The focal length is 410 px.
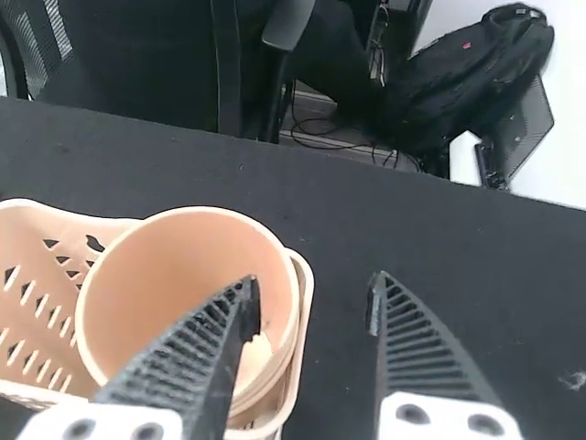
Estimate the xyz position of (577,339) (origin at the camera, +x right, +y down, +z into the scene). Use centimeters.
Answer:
(22.2, 9.5, 31.9)

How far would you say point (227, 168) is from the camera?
15.22 inches

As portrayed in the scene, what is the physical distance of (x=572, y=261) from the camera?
35.4 centimetres

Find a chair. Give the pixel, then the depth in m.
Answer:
(138, 64), 0.638 m

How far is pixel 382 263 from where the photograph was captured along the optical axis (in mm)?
345

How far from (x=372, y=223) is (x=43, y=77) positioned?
0.679 metres

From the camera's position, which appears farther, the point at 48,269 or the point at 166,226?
the point at 48,269

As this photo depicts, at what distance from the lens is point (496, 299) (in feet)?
1.093

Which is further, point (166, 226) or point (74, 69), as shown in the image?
point (74, 69)

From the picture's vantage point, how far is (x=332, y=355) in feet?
1.001

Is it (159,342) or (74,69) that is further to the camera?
(74,69)

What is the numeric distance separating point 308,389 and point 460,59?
0.904m

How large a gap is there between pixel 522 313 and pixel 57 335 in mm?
327

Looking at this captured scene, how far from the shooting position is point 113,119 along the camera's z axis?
1.351 feet

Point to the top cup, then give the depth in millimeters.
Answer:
[175, 293], 194 millimeters

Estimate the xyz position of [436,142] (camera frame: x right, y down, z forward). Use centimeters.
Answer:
(37.4, -18.5, 105.4)

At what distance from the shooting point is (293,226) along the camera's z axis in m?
0.360

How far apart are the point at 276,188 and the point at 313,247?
0.067 m

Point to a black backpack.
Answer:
(485, 64)

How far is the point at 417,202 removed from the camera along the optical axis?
0.378m
